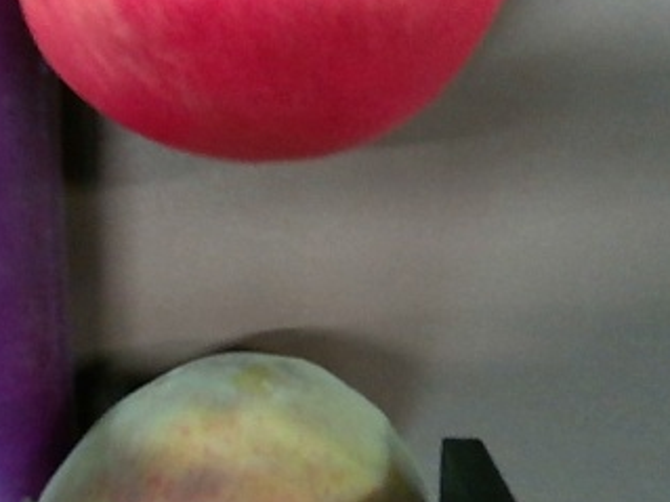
Input: the depth at the spot at 215,28?
[A] 6 centimetres
[B] 9 centimetres
Output: B
Input: Can you tell how far the spot at 635,112 is from the camera?
[A] 16 centimetres
[B] 44 centimetres
[C] 9 centimetres
[D] 26 centimetres
Output: A
Input: Say whether the spot at 181,288 is located less than 7.5 centimetres from the camera that shot this.
[A] No
[B] Yes
Output: A
Input: Estimate depth: the spot at 437,368.
[A] 9 centimetres
[B] 5 centimetres
[C] 18 centimetres
Output: C
Input: Say which is nearer to the lens: the spot at 274,492 or the spot at 536,124.
[A] the spot at 274,492
[B] the spot at 536,124
Output: A
Input: Has the spot at 250,458 got more than 9 centimetres of space between it and the camera?
[A] Yes
[B] No
Output: A
